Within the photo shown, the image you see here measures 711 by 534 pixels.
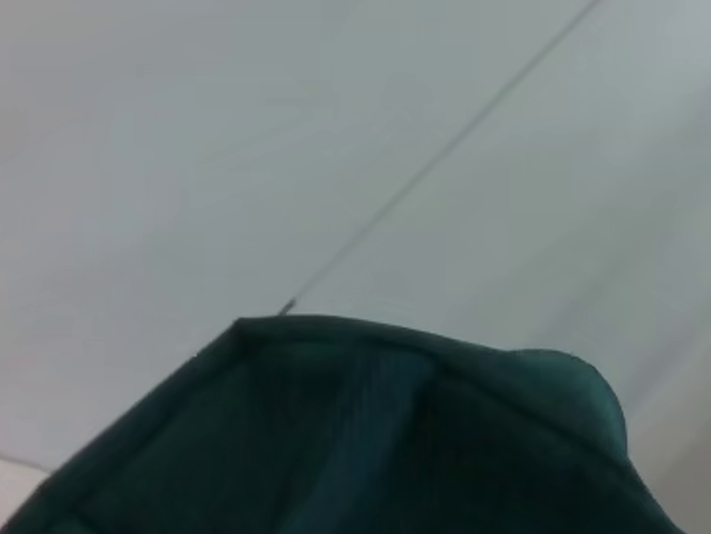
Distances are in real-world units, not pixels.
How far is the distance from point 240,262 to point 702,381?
87.3 cm

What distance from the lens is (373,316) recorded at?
2.384 feet

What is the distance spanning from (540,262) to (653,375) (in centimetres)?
42.7

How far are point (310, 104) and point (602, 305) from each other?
0.482 m

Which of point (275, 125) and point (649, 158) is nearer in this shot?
point (275, 125)

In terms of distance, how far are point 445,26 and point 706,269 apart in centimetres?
58.2

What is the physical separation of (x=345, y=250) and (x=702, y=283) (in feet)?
1.758

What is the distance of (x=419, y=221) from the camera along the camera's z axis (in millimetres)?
672

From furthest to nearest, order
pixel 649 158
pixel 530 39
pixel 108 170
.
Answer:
pixel 649 158 → pixel 530 39 → pixel 108 170

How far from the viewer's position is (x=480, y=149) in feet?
2.143

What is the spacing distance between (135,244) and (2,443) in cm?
12.4

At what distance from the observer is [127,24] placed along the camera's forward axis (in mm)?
442

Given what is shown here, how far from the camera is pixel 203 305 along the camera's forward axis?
1.992 feet

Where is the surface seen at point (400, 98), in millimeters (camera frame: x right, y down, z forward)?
(22, -82, 575)

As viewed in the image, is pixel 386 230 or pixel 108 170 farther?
pixel 386 230

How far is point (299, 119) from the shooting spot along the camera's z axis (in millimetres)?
541

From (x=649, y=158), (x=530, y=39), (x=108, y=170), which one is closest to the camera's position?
(x=108, y=170)

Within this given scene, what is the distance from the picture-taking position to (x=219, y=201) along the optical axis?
0.552m

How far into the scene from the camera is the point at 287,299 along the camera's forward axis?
65.3 centimetres

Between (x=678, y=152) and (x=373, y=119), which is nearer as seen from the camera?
(x=373, y=119)

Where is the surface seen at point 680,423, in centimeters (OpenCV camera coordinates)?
(38.8, 18.7, 140.8)

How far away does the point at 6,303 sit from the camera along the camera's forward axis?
514 millimetres

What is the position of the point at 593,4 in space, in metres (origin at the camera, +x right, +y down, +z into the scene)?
(0.127, -0.140, 0.622)
